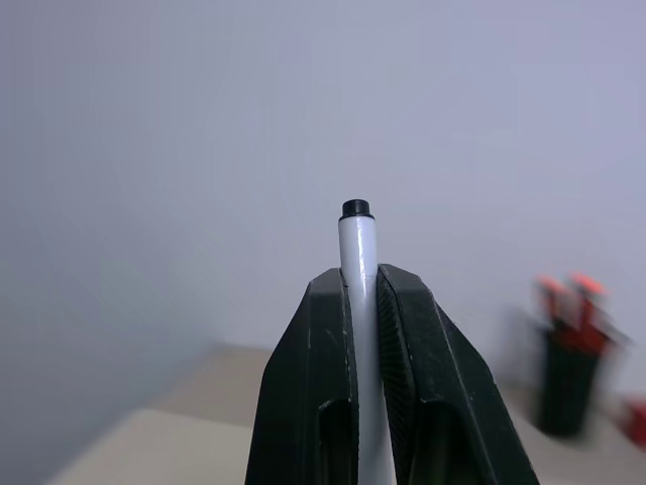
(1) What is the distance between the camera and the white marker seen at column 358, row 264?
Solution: 0.094 m.
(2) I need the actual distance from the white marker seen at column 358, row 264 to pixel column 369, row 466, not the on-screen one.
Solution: 0.043 m.
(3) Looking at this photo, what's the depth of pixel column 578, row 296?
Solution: 0.427 m.
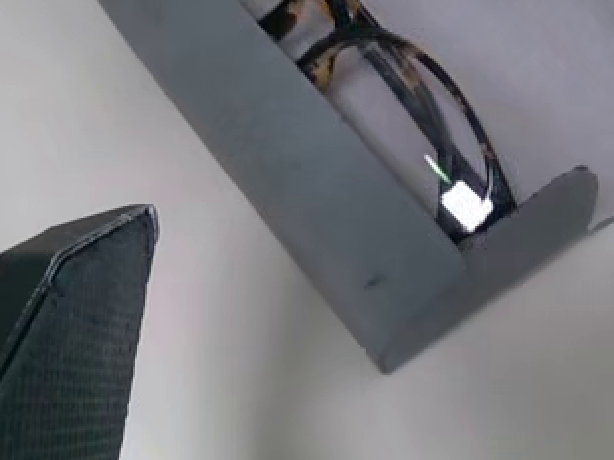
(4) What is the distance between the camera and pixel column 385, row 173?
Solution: 0.144 m.
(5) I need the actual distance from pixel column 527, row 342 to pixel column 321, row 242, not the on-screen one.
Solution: 0.046 m.
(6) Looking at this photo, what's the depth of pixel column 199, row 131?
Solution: 0.176 m.
